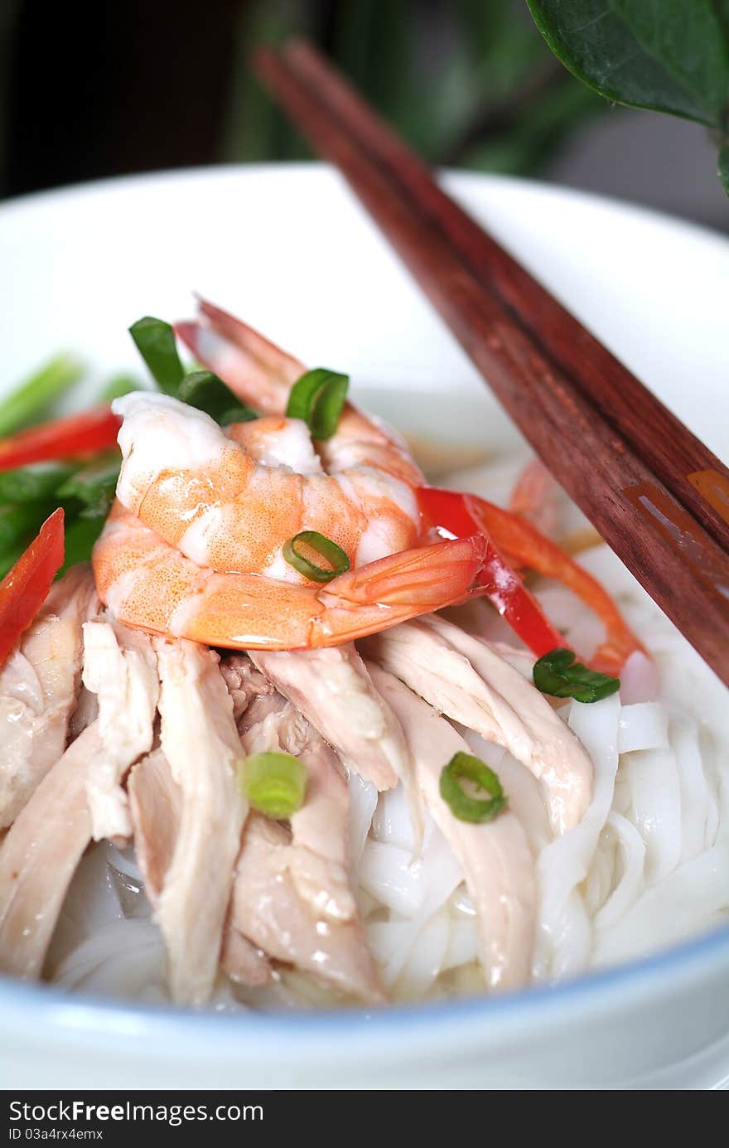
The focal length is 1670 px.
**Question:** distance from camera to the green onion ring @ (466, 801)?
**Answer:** I'd say 24.3cm.

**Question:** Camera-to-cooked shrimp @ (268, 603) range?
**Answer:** 24.9cm, roughly.

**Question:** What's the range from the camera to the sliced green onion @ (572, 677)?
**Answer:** Its depth is about 26.6cm.

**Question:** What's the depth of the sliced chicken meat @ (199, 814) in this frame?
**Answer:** I'd say 23.6cm.

